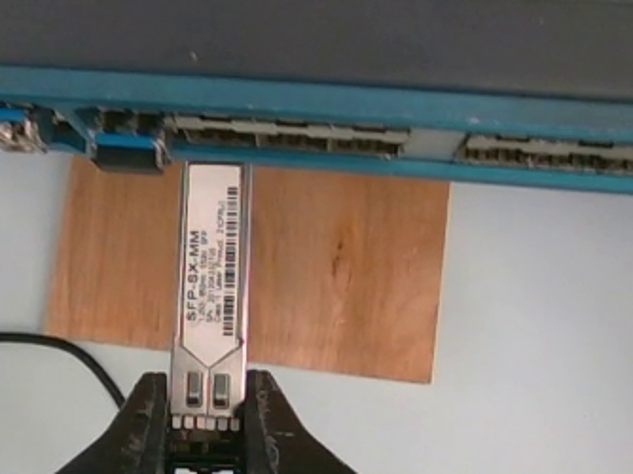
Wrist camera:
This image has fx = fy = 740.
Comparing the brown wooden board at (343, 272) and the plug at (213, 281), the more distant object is the brown wooden board.
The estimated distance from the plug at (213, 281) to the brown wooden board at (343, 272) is 0.285 meters.
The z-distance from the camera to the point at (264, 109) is 0.126 meters.
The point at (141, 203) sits 0.420 meters from the camera.
